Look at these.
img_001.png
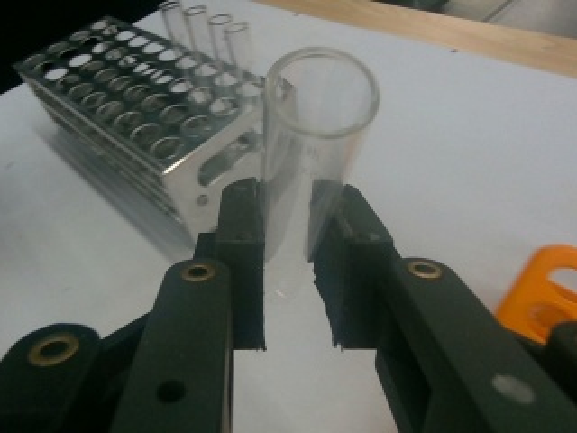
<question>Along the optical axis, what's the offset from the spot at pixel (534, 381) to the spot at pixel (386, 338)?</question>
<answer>By about 2.8 cm.</answer>
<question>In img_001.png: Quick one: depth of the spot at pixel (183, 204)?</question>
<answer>I'd estimate 23.4 cm.</answer>
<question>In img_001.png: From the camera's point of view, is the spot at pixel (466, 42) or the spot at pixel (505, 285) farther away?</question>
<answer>It would be the spot at pixel (466, 42).</answer>
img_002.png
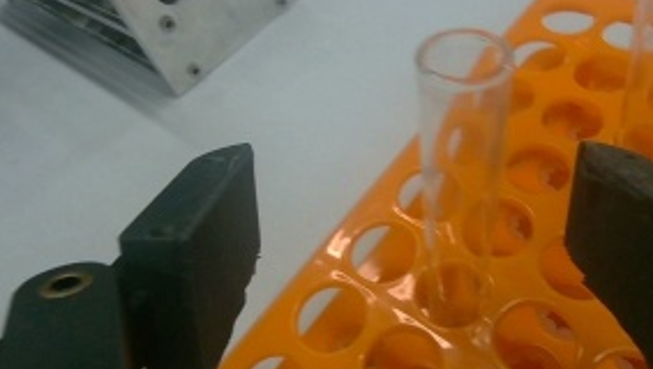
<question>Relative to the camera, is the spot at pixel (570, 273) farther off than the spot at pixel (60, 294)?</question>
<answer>Yes</answer>
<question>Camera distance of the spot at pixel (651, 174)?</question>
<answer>Maybe 7.7 cm.</answer>
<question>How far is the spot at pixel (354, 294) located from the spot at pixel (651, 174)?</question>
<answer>I get 7.8 cm.</answer>
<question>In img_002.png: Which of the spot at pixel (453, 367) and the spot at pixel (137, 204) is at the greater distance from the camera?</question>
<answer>The spot at pixel (137, 204) is more distant.</answer>
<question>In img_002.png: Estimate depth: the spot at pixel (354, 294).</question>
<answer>Somewhere near 13.2 cm.</answer>
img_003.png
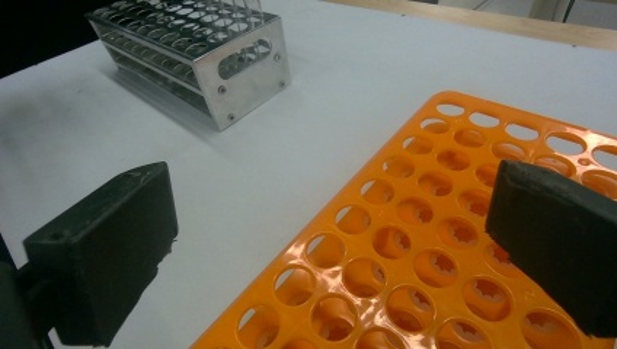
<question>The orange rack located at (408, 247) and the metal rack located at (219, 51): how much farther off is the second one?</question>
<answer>Roughly 11.5 cm.</answer>
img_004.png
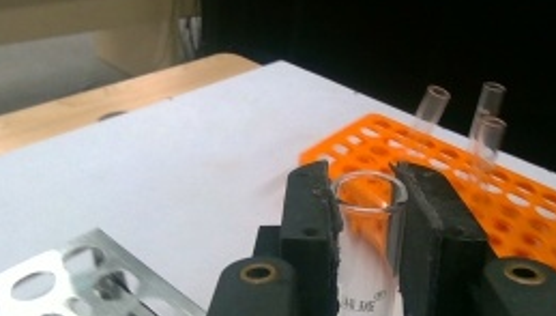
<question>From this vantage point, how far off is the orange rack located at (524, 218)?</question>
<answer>Close to 32.4 cm.</answer>
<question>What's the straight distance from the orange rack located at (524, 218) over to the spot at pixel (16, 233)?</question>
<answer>I get 36.1 cm.</answer>
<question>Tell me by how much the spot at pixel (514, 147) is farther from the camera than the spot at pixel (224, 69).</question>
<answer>Just about 38.3 cm.</answer>
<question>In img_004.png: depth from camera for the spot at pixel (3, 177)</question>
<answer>I'd estimate 38.5 cm.</answer>
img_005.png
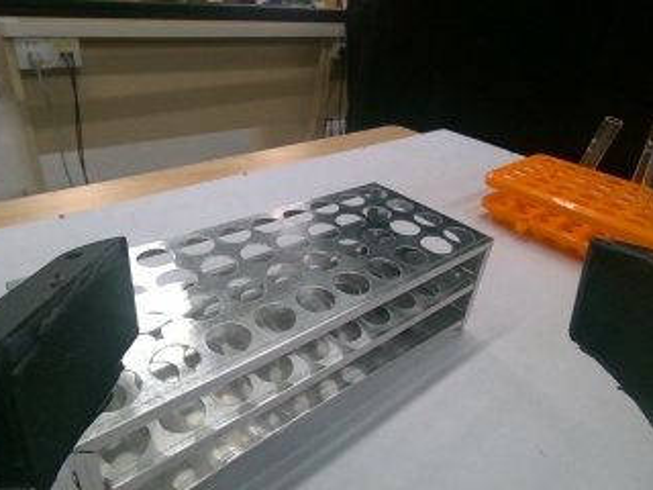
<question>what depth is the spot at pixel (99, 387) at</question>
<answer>It's about 7.5 cm away.</answer>
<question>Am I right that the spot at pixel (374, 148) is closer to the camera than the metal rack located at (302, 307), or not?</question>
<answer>No</answer>
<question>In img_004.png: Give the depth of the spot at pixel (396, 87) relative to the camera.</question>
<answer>Somewhere near 125.1 cm.</answer>
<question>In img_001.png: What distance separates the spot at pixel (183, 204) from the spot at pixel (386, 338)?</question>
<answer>The distance is about 17.9 cm.</answer>
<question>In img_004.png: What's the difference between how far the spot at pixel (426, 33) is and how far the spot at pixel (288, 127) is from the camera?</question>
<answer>About 64.2 cm further away.</answer>
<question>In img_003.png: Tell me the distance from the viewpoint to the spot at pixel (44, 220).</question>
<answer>I'd say 25.8 cm.</answer>
